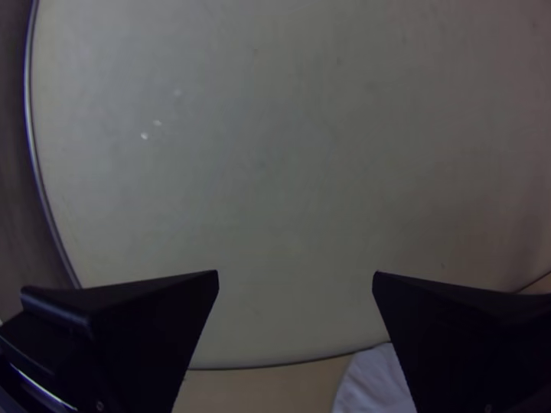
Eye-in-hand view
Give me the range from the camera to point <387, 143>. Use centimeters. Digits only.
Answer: 38.1
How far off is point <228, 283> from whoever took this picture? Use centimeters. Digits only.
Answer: 44.2
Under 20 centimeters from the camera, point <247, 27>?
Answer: no
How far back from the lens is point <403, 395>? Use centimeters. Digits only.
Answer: 34.2
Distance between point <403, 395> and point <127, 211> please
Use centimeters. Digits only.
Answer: 59.3
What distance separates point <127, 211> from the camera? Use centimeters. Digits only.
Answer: 41.4
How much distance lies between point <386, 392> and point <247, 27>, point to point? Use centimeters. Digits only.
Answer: 66.8
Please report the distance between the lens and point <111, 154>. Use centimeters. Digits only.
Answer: 39.0
